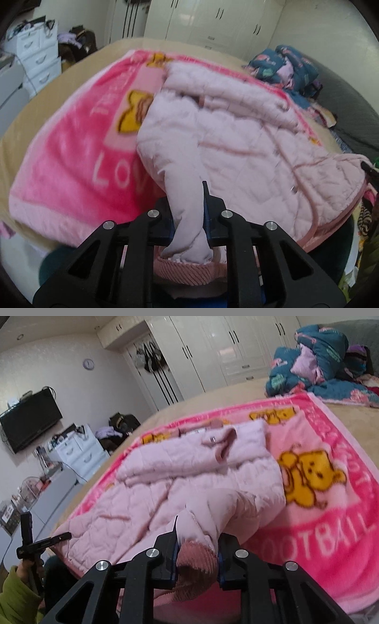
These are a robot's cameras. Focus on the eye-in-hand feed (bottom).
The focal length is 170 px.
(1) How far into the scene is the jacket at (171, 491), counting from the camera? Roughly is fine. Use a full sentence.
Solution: From the viewpoint of this photo, the jacket at (171, 491) is 41 cm away.
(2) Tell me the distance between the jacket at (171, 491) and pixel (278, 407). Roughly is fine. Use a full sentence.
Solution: The direct distance between the jacket at (171, 491) and pixel (278, 407) works out to 60 cm.
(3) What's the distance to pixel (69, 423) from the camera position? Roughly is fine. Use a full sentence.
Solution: The depth of pixel (69, 423) is 172 cm.
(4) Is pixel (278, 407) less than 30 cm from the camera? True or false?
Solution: False.
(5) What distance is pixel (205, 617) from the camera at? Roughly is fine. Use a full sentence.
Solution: Pixel (205, 617) sits 17 cm from the camera.
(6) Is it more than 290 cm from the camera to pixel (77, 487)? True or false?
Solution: False.
